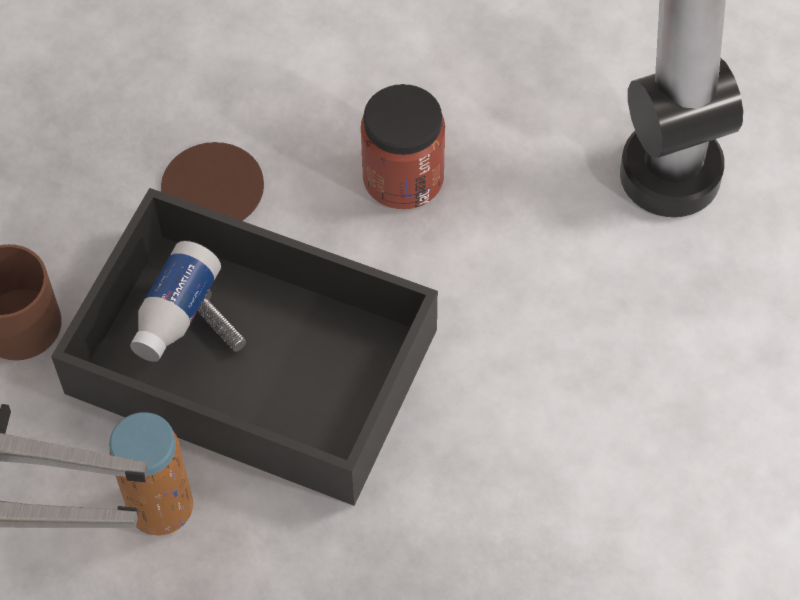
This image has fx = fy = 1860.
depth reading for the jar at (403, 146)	1.77 m
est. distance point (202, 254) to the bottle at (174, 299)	0.06 m
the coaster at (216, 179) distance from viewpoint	1.88 m
